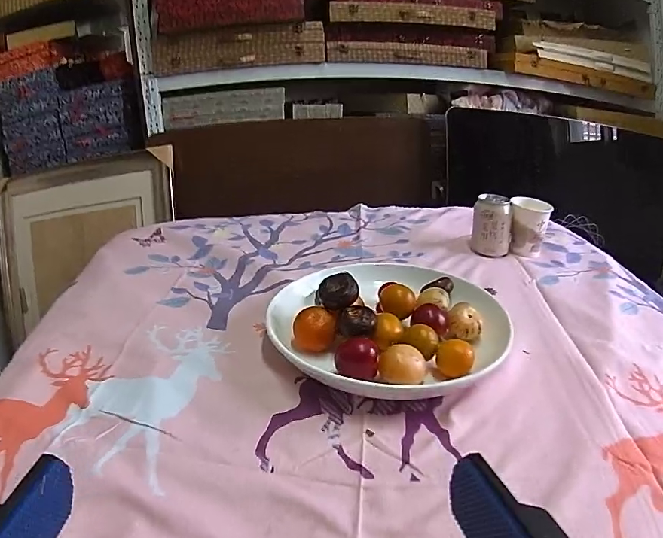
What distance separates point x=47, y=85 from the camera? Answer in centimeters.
Roughly 131.4 centimeters.
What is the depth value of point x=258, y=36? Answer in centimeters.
Roughly 127.9 centimeters.
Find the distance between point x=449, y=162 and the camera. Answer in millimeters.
Roughly 1380 millimeters.
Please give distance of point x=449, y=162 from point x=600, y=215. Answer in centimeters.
Roughly 60.1 centimeters.
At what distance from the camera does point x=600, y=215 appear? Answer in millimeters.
Roughly 1439 millimeters.
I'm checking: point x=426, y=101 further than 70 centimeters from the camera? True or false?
True.
